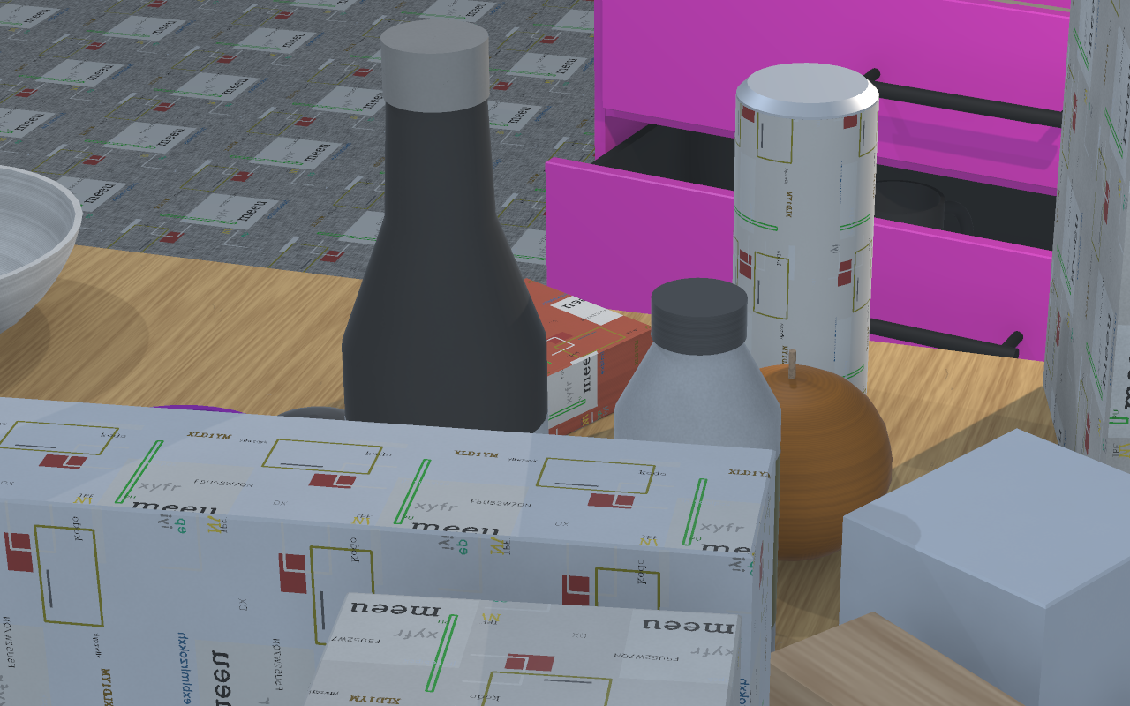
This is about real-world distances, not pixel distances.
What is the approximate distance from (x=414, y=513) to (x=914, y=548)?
0.706 ft

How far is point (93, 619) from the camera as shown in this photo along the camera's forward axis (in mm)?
670

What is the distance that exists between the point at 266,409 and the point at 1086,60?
0.34 meters

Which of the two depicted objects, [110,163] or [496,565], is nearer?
[496,565]

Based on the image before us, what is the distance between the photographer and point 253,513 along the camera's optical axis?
0.65 metres

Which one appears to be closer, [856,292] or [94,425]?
[94,425]

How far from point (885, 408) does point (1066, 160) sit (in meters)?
0.12

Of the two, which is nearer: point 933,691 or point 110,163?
point 933,691

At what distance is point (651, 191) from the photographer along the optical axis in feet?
6.19

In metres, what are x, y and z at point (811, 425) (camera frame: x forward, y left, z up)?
(0.903, -0.083, -0.025)

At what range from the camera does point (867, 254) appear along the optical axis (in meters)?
1.01

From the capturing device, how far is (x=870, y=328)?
179.9cm

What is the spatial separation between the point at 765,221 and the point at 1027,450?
6.61 inches

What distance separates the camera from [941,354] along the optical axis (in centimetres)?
109.1

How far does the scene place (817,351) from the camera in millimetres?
1010

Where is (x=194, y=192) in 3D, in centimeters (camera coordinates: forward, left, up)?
(332.6, 46.1, 20.0)

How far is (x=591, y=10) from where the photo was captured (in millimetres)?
3975
